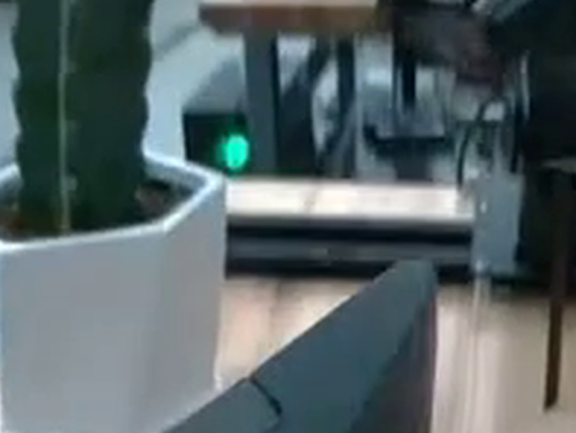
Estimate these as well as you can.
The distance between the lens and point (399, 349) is 3.2 inches.
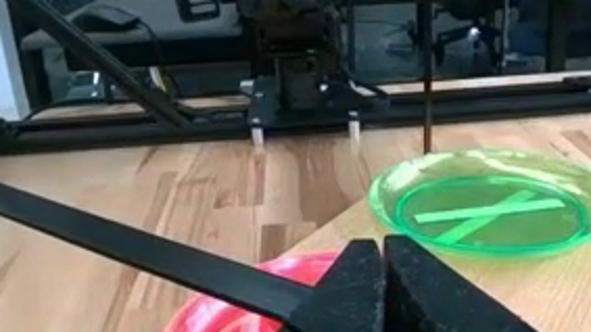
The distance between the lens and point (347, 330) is 2.8 inches.
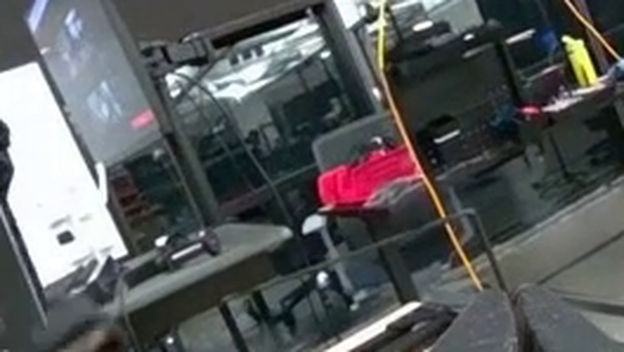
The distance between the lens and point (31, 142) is 129.1 inches.
